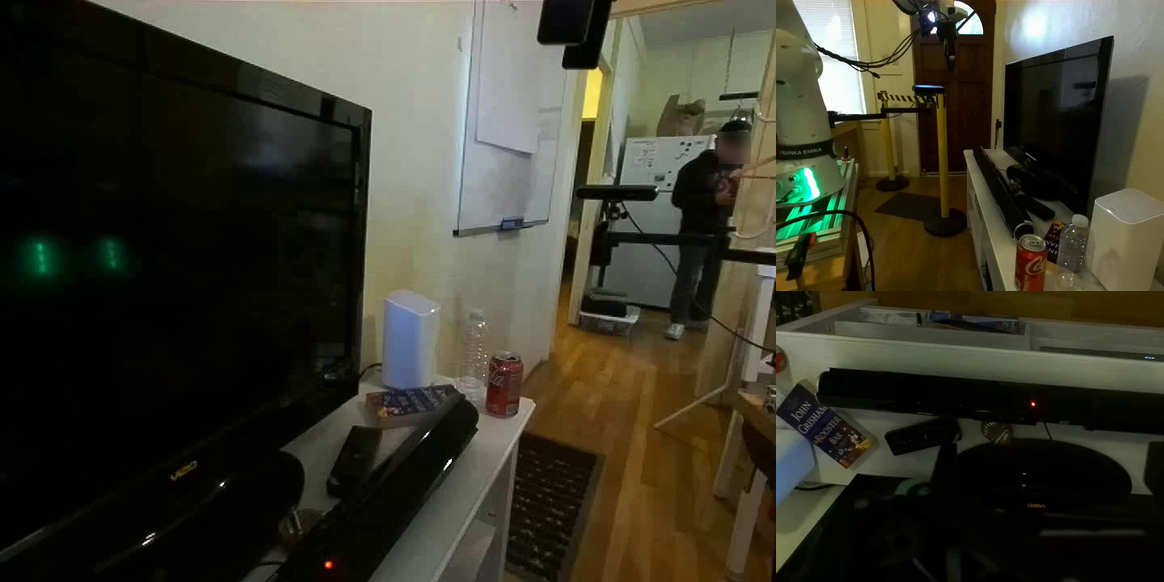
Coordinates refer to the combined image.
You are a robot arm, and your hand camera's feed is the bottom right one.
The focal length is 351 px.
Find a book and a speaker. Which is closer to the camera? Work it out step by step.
Book: pixel (825, 426), depth: about 72.2 cm
Speaker: pixel (946, 393), depth: about 62.4 cm
Comparison: 62.4 < 72.2
Answer: speaker
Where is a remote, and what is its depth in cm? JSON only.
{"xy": [920, 436], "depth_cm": 73.6}
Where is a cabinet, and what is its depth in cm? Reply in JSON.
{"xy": [918, 360], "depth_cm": 67.6}
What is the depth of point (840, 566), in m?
0.083
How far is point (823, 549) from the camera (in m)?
0.089
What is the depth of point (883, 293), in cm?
123.1
